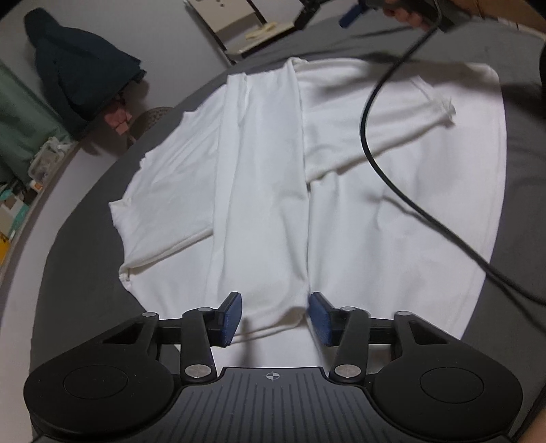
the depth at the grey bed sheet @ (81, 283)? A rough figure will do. About 35 centimetres.
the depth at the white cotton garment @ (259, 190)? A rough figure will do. About 24 centimetres.
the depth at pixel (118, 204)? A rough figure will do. About 39 centimetres.
